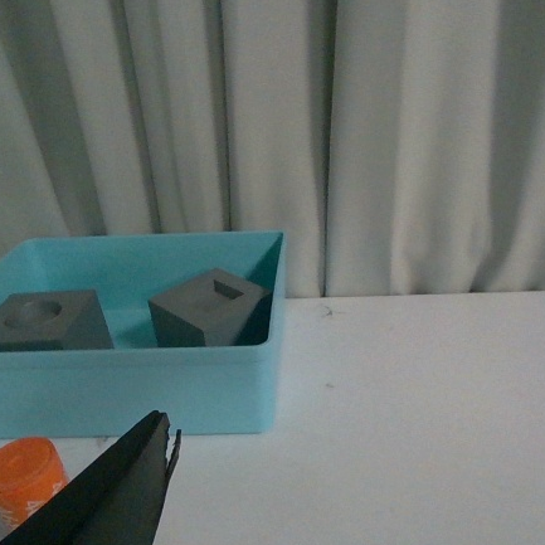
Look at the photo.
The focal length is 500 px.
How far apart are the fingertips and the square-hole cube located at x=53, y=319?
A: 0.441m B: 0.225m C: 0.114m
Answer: A
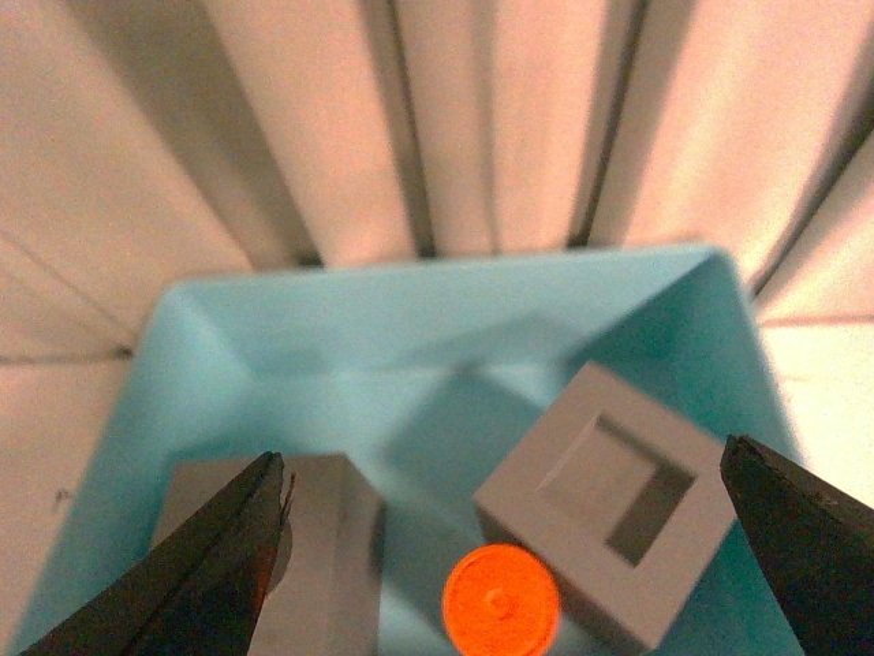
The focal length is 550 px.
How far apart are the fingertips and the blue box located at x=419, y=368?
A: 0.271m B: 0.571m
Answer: A
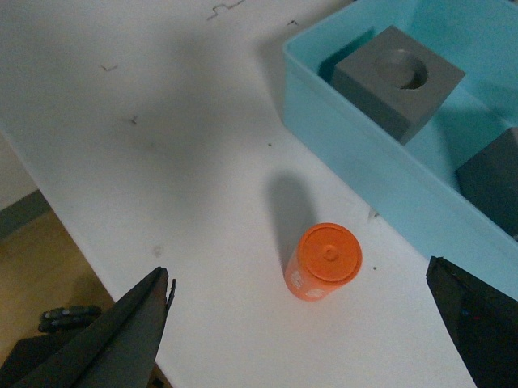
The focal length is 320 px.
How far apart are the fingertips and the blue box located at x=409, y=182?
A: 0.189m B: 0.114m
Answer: A
